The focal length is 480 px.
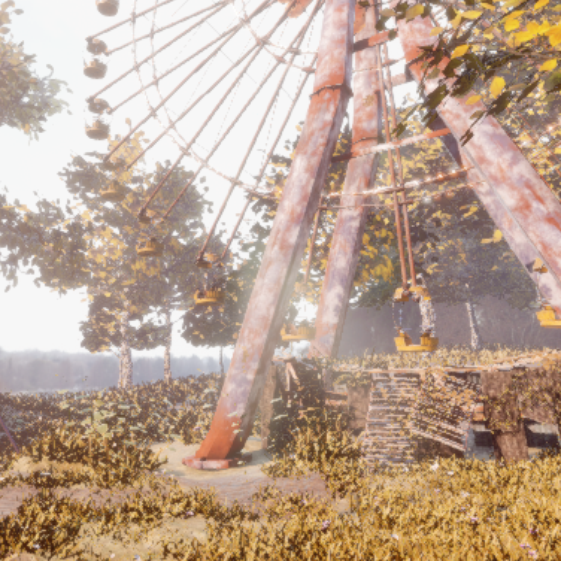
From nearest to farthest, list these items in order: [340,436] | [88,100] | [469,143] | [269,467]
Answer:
[269,467], [469,143], [340,436], [88,100]

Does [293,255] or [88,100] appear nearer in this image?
[293,255]

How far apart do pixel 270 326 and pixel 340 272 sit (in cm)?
793

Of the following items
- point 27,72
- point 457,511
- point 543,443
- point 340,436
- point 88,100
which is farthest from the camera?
point 27,72

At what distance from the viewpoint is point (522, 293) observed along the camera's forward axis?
256 ft

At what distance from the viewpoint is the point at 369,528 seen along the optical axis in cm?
1156

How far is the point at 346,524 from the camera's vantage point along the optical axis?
39.6ft

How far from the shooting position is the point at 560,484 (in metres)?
14.6

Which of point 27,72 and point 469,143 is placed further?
point 27,72

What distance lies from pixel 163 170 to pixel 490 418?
47.3 metres

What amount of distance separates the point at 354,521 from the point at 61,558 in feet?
23.3

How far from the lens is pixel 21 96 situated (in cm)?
3739

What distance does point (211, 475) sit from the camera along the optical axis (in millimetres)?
18133

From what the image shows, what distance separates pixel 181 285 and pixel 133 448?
141 ft

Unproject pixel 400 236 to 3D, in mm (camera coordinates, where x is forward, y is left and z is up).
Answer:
(21070, -5104, 2062)

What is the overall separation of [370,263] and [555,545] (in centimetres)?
2276

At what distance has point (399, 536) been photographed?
10.4 meters

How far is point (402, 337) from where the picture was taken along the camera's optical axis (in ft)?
68.4

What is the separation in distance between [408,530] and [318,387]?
10194mm

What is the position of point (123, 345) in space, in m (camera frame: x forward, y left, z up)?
(57.12, 19.03, -7.39)

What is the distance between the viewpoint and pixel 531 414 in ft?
56.8

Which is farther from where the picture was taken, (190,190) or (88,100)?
(190,190)

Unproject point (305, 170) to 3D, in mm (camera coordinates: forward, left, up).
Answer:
(20254, -993, 4832)
